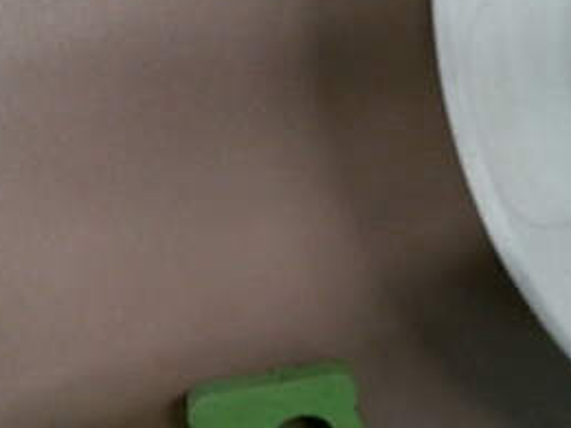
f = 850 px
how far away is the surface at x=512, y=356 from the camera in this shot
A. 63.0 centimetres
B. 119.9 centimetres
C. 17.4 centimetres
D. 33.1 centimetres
C. 17.4 centimetres
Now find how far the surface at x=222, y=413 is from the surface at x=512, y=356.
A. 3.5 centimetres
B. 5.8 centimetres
B. 5.8 centimetres
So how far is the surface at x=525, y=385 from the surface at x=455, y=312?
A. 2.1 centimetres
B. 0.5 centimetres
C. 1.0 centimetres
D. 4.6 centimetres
A. 2.1 centimetres
